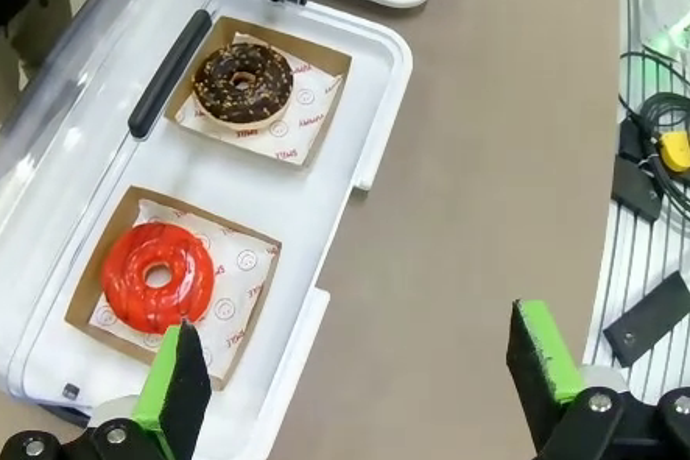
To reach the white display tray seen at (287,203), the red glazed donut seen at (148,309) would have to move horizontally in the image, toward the right.
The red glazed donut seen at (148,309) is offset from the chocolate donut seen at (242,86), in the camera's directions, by 3 in to the left, 7 in down and 4 in back.
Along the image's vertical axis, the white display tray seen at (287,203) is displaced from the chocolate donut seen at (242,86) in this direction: down.
